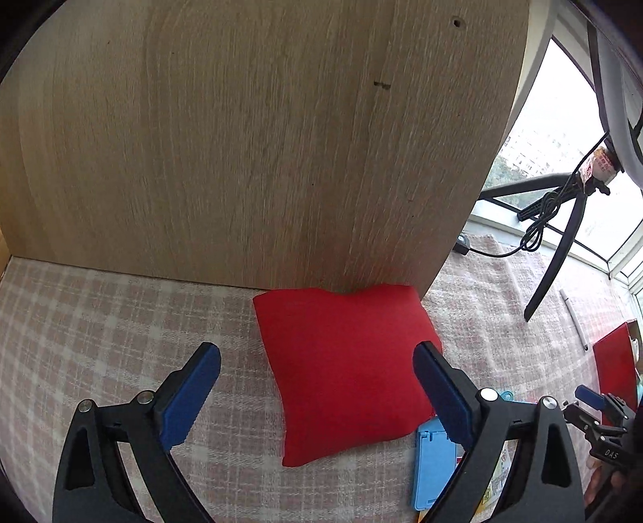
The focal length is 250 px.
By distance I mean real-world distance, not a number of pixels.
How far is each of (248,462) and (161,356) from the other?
0.282ft

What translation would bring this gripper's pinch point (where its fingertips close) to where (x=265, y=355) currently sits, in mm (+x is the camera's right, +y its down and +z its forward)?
(-32, 16, 16)

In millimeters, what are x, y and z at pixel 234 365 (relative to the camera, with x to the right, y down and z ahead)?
(-51, 57, 139)

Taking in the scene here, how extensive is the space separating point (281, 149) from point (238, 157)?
24 millimetres

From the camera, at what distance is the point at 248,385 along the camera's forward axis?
0.439ft

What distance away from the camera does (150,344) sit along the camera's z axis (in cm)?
13.3

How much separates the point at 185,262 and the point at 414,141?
0.575 ft

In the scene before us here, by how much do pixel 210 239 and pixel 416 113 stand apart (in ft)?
0.49

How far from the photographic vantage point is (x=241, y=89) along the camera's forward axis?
0.09 m

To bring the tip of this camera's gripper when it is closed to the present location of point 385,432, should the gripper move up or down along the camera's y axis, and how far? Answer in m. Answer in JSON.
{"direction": "down", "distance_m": 0.052}

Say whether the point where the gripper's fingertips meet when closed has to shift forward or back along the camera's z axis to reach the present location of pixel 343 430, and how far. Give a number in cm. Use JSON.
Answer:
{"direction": "back", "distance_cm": 2.2}

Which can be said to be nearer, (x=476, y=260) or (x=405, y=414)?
(x=405, y=414)

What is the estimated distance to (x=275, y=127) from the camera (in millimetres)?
109

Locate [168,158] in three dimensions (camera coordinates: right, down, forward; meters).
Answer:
(-0.087, -0.067, 0.114)

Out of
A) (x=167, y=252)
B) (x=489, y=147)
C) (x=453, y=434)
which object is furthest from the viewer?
(x=167, y=252)

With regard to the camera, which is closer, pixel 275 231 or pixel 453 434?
pixel 453 434

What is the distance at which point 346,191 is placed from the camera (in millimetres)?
136

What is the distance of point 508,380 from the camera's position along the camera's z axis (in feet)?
0.51

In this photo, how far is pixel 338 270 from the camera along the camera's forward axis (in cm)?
17.9

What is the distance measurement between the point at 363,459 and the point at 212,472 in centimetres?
9.0

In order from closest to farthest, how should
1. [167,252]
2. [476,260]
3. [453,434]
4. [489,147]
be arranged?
[453,434]
[489,147]
[167,252]
[476,260]

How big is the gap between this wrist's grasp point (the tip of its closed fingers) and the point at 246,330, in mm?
52

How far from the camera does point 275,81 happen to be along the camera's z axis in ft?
0.30

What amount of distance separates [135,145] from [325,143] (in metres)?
0.12

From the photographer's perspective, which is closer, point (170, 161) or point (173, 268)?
point (170, 161)

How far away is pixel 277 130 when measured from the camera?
110 millimetres

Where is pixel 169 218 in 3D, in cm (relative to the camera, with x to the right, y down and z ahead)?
(-10.0, -3.7, 14.2)
